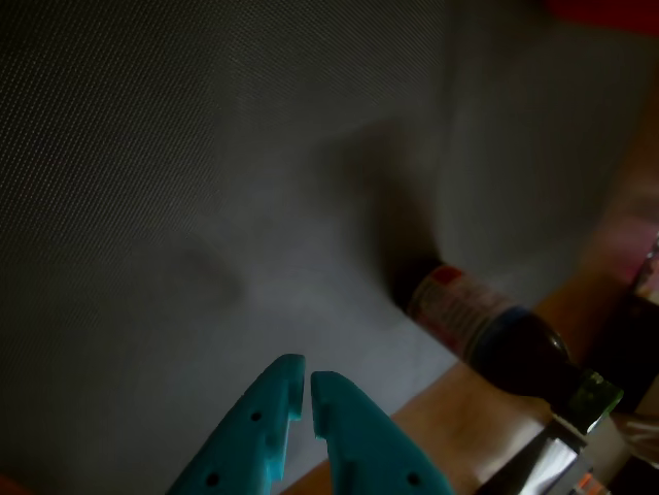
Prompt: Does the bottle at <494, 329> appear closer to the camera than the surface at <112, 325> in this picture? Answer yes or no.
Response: no

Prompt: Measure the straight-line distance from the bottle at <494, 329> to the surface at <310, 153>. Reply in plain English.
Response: The real-world distance between the bottle at <494, 329> and the surface at <310, 153> is approximately 126 mm.

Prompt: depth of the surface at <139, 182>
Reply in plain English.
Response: In this image, the depth of the surface at <139, 182> is roughly 116 mm.

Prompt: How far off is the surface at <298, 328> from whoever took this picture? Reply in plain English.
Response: The distance from the camera to the surface at <298, 328> is 184 mm.

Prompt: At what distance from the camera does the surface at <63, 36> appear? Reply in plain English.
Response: The estimated depth of the surface at <63, 36> from the camera is 90 mm.

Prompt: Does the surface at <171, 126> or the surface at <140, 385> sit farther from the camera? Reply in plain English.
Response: Measured from the camera, the farther of the surface at <171, 126> and the surface at <140, 385> is the surface at <140, 385>.

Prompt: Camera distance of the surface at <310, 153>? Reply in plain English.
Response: The surface at <310, 153> sits 139 mm from the camera.

